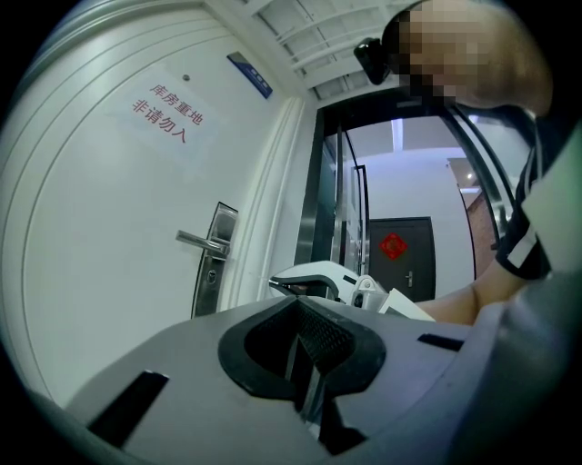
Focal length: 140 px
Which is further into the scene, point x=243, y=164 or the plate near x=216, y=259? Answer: point x=243, y=164
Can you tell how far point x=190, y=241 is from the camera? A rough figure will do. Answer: 25 cm
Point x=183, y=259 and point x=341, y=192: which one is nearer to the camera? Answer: point x=183, y=259
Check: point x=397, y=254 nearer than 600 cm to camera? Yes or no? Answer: yes
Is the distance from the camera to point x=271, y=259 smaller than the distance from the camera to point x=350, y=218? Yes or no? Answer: yes
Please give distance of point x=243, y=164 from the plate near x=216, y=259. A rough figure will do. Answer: 32 cm
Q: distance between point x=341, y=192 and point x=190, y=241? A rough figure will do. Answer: 65 cm
